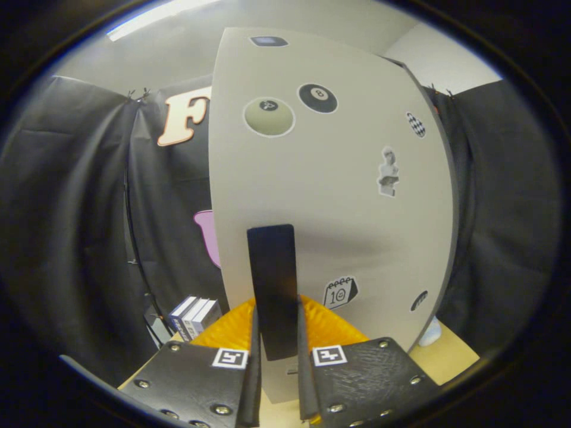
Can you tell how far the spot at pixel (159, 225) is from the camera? Estimated at 0.674 meters.
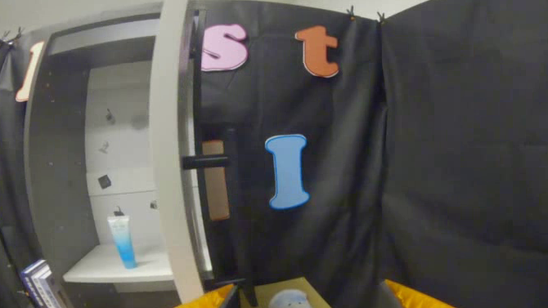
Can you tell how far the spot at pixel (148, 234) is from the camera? Estimated at 0.691 meters.
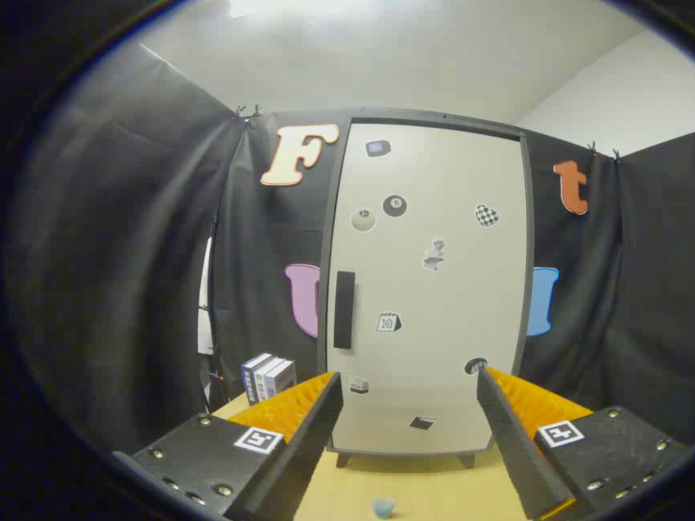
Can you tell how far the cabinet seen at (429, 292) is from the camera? Estimated at 0.406 meters.
